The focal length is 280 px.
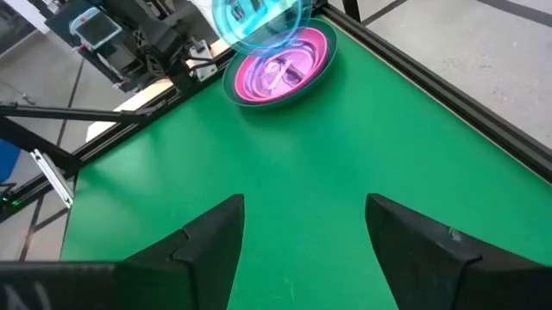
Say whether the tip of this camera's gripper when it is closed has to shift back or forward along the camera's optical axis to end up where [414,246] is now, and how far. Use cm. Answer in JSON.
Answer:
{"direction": "back", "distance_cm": 3.5}

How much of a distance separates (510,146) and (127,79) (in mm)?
3035

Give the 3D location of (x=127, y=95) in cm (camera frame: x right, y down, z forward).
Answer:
(-145.7, -60.1, 268.8)

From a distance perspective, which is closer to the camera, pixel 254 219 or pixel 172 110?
pixel 254 219

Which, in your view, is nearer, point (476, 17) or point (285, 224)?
point (285, 224)

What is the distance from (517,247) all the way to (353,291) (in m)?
0.169

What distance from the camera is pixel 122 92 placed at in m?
2.762

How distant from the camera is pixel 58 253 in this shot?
613mm

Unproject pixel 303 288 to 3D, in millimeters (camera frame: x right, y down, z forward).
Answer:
(31, 159, 334)

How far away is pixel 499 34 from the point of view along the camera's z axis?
140.2cm

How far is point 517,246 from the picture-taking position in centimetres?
27.2

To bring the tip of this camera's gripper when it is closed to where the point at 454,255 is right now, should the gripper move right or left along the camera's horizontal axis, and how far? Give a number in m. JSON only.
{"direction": "right", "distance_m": 0.028}

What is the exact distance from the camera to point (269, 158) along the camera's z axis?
470mm

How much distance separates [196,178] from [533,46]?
164.0 cm

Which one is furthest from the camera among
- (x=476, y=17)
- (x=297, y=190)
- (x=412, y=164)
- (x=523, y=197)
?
(x=476, y=17)

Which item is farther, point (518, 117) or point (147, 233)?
point (518, 117)

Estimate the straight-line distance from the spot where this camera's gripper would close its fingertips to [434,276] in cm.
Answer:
5.1

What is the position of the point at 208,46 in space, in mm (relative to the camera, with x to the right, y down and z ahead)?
(-189, -302, 761)

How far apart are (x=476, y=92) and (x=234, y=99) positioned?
1.251 metres

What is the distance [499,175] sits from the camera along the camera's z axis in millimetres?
314

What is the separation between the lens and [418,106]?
1.337 ft

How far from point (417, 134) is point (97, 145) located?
742mm

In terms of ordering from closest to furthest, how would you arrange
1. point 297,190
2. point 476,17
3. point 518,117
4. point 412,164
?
point 412,164 → point 297,190 → point 518,117 → point 476,17

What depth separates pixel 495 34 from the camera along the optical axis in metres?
1.408

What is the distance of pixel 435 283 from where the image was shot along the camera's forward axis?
0.066m

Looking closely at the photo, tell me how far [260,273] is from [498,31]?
69.04 inches

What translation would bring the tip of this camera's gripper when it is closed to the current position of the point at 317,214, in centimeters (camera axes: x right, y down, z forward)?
(4.4, 6.0, 27.0)
